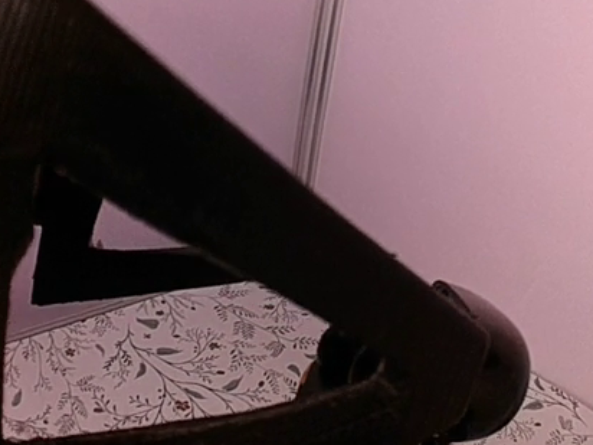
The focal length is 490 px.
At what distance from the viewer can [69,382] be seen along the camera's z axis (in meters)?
0.507

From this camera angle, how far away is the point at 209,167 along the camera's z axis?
0.124 ft

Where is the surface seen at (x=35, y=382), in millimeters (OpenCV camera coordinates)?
(-305, 183, 495)

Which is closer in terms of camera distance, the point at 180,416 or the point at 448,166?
the point at 180,416

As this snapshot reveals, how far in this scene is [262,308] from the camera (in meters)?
0.682

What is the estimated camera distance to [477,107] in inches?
23.12

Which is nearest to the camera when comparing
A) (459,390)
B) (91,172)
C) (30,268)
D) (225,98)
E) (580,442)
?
(91,172)

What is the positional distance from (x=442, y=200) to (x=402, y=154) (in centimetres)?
9.3

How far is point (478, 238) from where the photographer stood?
2.059 feet

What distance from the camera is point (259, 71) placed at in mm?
716

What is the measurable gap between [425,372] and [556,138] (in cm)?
54.9

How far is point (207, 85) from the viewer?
0.668 metres

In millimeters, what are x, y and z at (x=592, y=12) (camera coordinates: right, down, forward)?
(325, -236, 441)

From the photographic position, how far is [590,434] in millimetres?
491

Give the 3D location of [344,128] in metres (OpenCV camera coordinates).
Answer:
(0.076, -0.150, 0.775)

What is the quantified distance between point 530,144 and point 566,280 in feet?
0.573

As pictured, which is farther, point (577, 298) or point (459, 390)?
point (577, 298)

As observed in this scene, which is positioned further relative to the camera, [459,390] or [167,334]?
[167,334]

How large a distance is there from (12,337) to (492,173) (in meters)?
0.673

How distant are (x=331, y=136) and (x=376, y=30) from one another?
0.635ft

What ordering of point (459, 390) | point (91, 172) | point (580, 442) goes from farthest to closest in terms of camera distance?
point (580, 442)
point (459, 390)
point (91, 172)

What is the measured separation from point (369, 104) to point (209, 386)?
46.4 cm

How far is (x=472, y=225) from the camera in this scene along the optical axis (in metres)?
0.630
